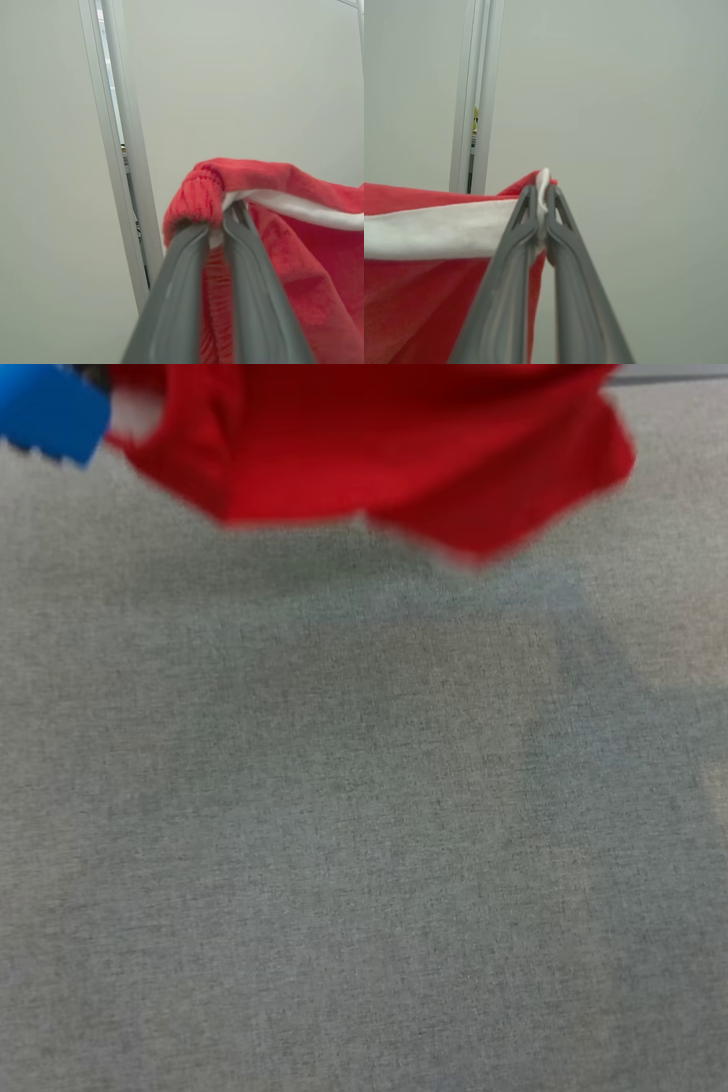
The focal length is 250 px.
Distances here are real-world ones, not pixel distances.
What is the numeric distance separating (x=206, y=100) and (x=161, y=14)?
0.194 meters

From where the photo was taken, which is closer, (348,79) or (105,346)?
(105,346)

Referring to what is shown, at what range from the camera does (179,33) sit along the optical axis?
1.726 ft

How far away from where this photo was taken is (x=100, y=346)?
1.569ft

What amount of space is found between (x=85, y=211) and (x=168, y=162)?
18.2 cm

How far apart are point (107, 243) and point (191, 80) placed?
14.94 inches

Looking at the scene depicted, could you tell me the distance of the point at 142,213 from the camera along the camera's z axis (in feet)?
1.708

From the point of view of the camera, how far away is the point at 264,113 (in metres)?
0.651

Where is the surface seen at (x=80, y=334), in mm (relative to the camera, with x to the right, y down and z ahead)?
(-176, 268, 463)

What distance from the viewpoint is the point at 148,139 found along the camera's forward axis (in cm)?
51.4

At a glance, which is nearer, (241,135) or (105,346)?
(105,346)

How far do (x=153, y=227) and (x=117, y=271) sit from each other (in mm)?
104

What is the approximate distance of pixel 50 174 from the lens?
0.447 m

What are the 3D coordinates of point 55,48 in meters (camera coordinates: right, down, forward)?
(-0.214, -0.227, 0.441)

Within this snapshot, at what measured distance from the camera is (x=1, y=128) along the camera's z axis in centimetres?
41.4

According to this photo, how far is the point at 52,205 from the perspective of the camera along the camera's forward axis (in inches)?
17.61

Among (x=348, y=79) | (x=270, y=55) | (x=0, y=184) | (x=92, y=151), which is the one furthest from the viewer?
(x=348, y=79)

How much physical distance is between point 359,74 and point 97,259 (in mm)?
1089

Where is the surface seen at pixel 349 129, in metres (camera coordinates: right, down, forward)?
(0.641, -0.201, 0.854)

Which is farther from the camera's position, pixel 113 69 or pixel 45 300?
pixel 113 69

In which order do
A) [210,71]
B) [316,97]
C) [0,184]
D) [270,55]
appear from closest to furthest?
[0,184] → [210,71] → [270,55] → [316,97]

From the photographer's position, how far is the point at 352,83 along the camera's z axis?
838 mm

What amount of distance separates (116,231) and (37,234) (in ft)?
0.407
